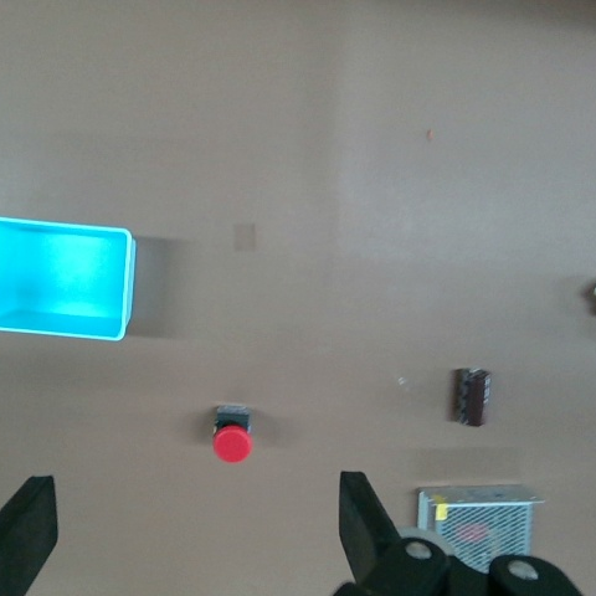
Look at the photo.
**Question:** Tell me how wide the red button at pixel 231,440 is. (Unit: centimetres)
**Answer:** approx. 3.9 cm

